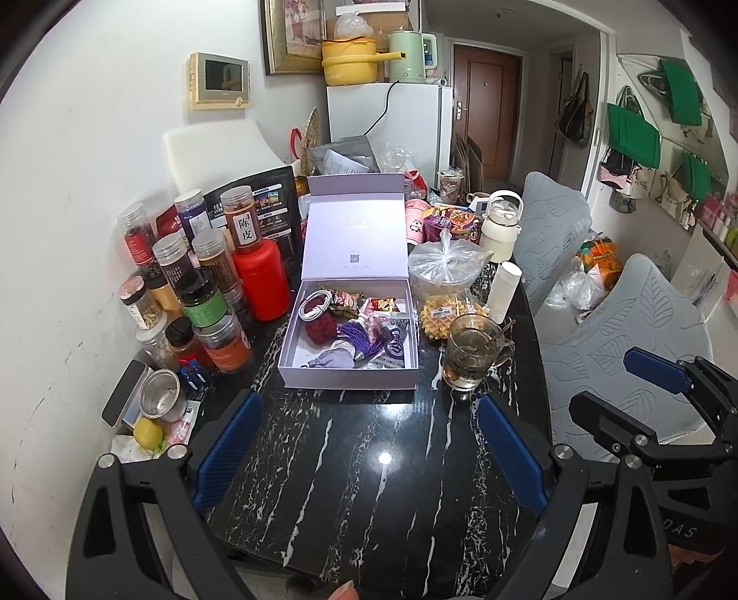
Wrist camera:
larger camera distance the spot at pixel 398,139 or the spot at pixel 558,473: The spot at pixel 398,139
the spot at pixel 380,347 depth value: 48.6cm
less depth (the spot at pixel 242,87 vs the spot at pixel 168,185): The spot at pixel 168,185
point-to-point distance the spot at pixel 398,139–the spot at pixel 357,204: 61.0cm
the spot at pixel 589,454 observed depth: 41.0cm
